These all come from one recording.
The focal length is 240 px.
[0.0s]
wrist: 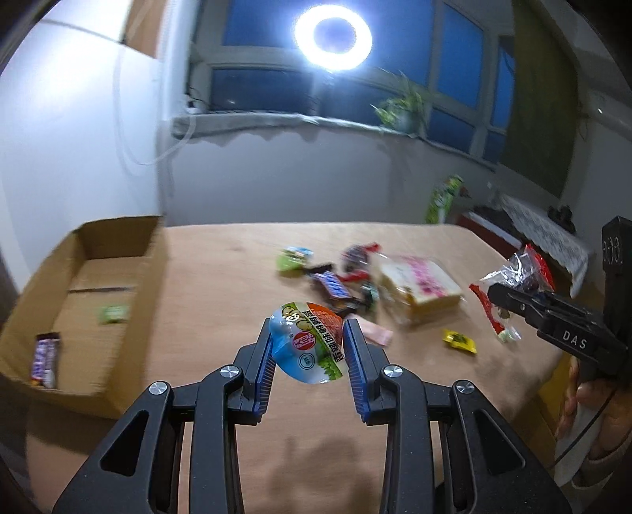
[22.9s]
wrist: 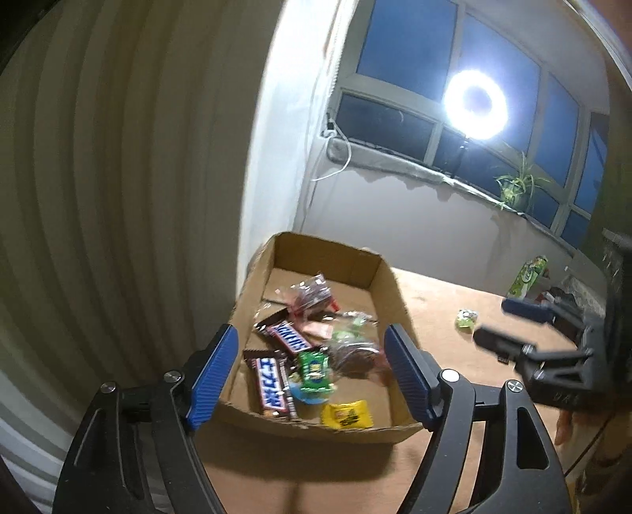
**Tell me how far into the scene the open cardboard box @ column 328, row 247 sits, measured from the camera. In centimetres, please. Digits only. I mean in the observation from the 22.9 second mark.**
35.1

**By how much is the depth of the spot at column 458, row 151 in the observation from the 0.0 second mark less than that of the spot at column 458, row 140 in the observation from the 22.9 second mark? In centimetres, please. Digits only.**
36.6

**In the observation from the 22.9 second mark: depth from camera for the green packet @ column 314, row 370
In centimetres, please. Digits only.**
19.8

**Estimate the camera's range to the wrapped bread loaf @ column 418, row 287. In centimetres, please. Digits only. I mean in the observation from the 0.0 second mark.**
26.5

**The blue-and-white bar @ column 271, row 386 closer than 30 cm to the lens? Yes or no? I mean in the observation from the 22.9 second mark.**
yes

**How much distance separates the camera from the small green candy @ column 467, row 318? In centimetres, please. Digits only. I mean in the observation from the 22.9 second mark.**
33.9

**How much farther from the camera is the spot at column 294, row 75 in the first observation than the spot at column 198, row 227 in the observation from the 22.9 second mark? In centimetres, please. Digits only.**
100.0

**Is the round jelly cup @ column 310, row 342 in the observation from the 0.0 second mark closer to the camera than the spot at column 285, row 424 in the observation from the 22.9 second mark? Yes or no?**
yes

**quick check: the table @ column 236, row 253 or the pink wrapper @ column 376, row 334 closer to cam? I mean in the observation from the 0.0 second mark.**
pink wrapper

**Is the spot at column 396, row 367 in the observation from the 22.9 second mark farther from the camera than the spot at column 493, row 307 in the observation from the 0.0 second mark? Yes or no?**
no

